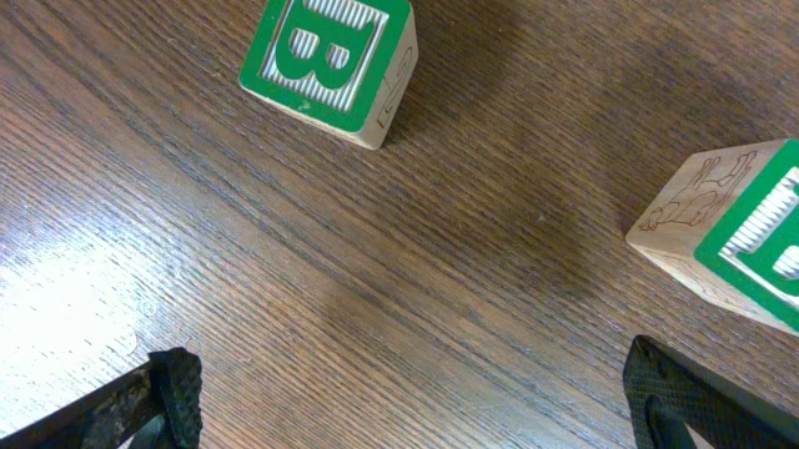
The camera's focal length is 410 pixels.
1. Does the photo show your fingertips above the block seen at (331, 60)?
no
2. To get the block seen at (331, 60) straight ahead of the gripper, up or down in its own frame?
up
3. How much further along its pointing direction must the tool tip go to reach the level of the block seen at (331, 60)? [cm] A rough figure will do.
2
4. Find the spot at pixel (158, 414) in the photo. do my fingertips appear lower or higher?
higher
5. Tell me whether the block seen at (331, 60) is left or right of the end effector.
left
